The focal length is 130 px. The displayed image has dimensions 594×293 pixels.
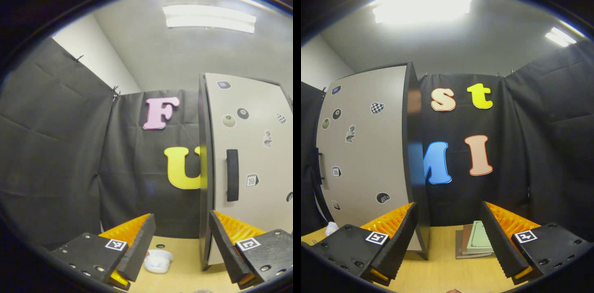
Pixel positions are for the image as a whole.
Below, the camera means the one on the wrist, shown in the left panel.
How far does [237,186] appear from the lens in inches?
9.72

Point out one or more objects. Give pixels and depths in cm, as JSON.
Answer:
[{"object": "cabinet", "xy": [264, 162], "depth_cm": 24.1}, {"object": "black handle", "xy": [232, 175], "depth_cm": 25.9}]

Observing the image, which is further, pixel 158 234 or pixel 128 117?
pixel 128 117

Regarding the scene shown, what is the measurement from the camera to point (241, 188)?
9.88 inches

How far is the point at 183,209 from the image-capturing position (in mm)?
754

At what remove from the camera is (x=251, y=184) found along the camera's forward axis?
0.243 metres

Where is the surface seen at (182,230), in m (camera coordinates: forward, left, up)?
(0.714, -0.205, -0.680)

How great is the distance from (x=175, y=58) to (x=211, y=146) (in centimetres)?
227.2

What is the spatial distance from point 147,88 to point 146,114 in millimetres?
2085

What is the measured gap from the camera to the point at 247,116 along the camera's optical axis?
29.5 cm

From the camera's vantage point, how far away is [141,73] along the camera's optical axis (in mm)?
2278

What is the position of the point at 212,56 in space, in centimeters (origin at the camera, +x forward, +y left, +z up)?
(146.9, -94.6, 174.0)

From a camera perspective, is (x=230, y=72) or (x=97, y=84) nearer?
(x=97, y=84)

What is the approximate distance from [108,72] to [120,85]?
0.397 meters

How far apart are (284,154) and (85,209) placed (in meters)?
1.146

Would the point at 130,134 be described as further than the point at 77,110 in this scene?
Yes

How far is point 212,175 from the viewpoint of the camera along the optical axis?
0.303 m

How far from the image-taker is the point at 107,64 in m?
1.578
